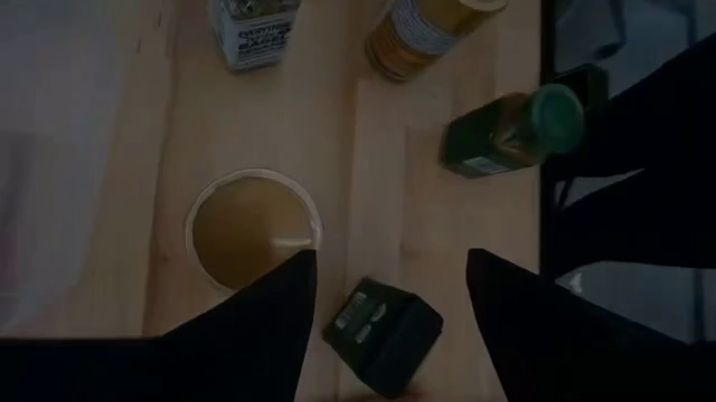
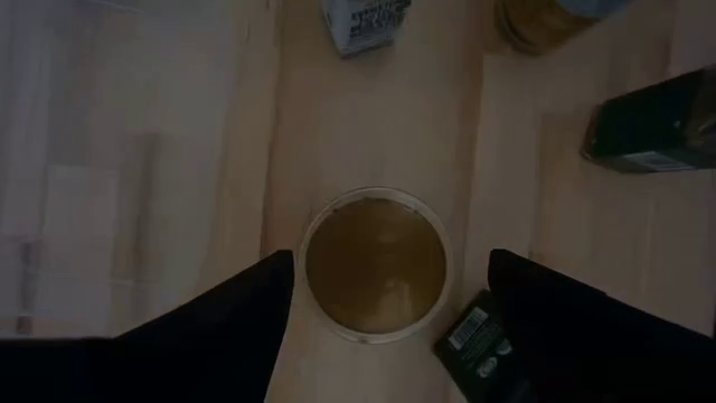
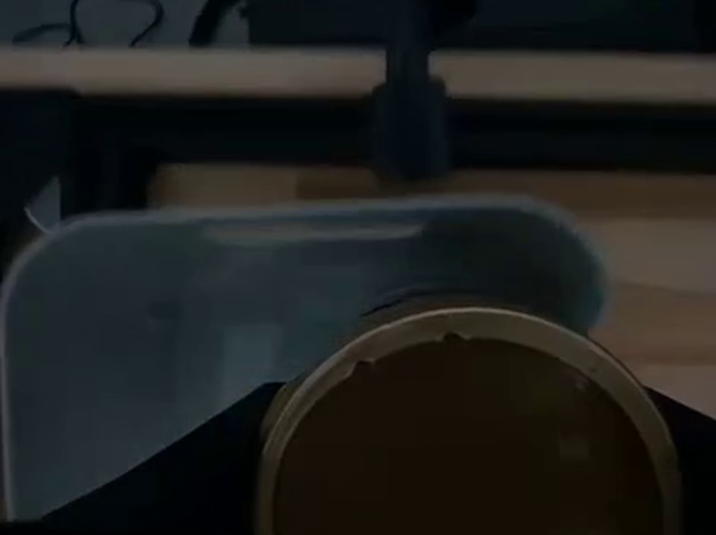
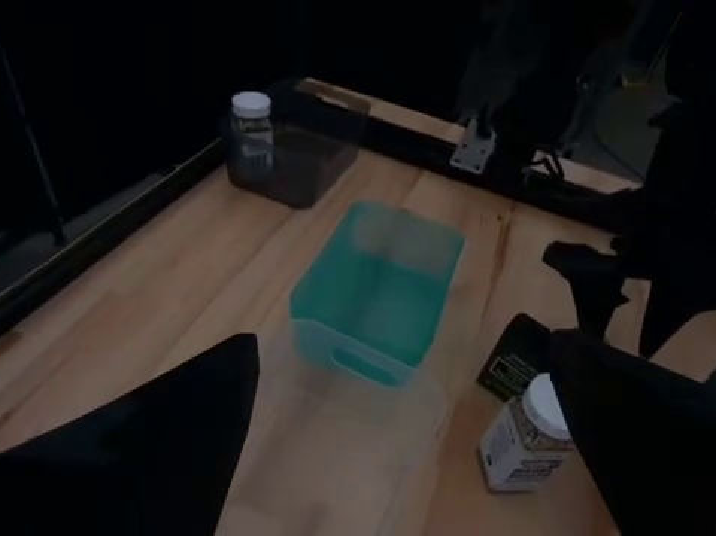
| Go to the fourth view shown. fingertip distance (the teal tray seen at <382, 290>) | 42.6 cm |
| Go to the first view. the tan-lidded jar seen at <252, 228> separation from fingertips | 8.5 cm |
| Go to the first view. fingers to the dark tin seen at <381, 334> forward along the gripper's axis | 8.2 cm |
